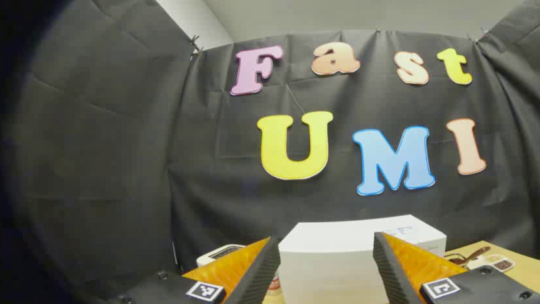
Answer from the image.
Q1. Range to the spot at pixel (x=475, y=171), in millimeters? Just the number.
A1. 600

Q2. what is distance of the white microwave at pixel (x=337, y=273) to the camera
(in millimeters) Just the number.
A2. 401

Q3. How much extra distance from the camera does the spot at pixel (x=301, y=0) have compared with the spot at pixel (x=396, y=143), in millimeters? Just the number.
A3. 1010

Q4. Depth ordering question: the spot at pixel (x=282, y=23) in front of the spot at pixel (x=348, y=141) relative to the camera? True or false?
A4. False

Q5. From where this photo was taken, how far away is the spot at pixel (x=443, y=277), in millimeters? Just the number.
A5. 53

Q6. Estimate the distance from the camera to the spot at pixel (x=387, y=48). (in millimeters) Just the number.
A6. 901

Q7. Estimate how far the white microwave at pixel (x=337, y=273) lies from the spot at pixel (x=348, y=141) in the physical scene. (in millimeters) Just the number.
A7. 632

